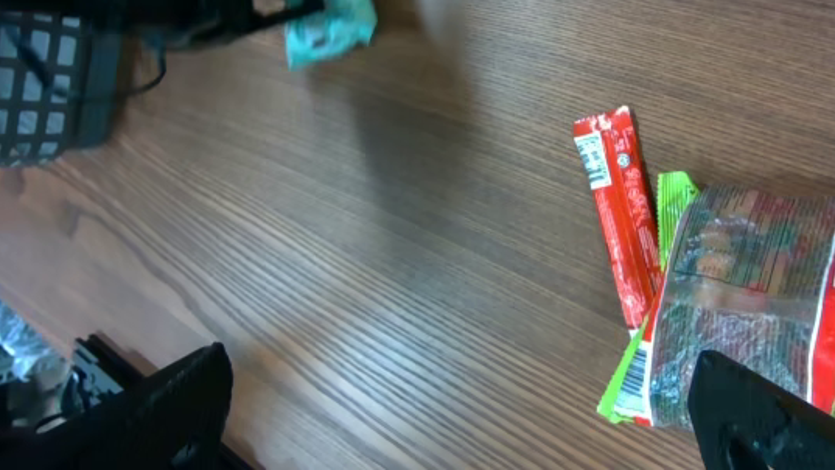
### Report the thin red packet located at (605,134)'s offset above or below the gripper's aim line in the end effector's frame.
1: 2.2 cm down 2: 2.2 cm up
1

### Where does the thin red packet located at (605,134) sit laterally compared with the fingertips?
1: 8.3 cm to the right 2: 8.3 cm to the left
1

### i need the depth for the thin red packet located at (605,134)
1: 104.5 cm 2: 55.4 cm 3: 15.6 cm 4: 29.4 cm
4

